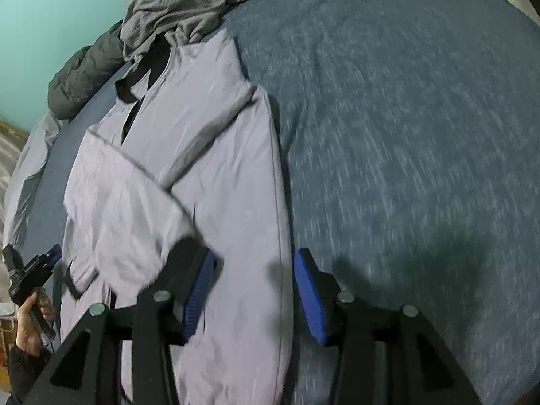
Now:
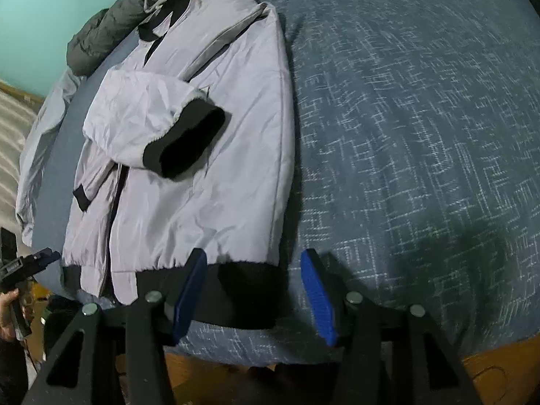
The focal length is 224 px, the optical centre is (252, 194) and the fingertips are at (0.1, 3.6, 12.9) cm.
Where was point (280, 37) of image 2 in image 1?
[274, 143]
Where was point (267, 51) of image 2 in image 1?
[259, 166]
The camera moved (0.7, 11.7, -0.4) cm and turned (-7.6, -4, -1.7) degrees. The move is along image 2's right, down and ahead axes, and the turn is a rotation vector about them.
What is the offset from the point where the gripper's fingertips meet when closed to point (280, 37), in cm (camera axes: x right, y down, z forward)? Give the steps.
In image 1: (274, 143)
Lens distortion: too large to triangulate
Depth ≈ 22.4 cm
Right of the camera ≈ 3.4 cm
Down from the camera ≈ -19.5 cm
From the fingertips = (right, down, depth) − fingertips = (3.4, -19.5, 22.4) − (0.1, 3.6, 12.9) = (3.3, -23.1, 9.5) cm
Is that point where the fingertips would close? no
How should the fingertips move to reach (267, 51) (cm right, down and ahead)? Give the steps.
In image 1: (259, 166)
Lens distortion: too large to triangulate
Depth ≈ 22.3 cm
Right of the camera ≈ 1.7 cm
Down from the camera ≈ -16.9 cm
From the fingertips = (right, down, depth) − fingertips = (1.7, -16.9, 22.3) − (0.1, 3.6, 12.9) = (1.6, -20.5, 9.4) cm
Is that point where the fingertips would close? no
